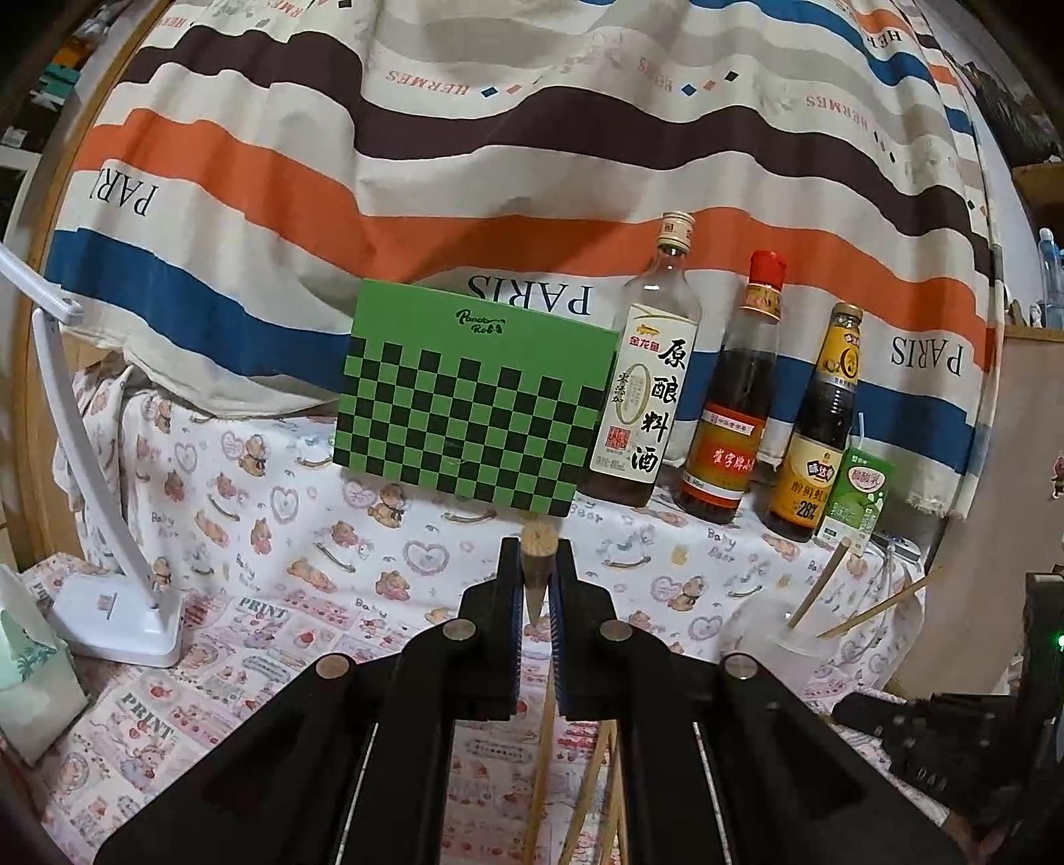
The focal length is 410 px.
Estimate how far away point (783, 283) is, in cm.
30.8
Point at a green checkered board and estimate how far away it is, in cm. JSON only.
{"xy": [493, 416], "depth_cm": 26.3}
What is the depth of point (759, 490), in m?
0.403
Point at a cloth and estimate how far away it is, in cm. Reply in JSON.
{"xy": [507, 151], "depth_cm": 26.4}
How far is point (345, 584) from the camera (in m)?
0.313
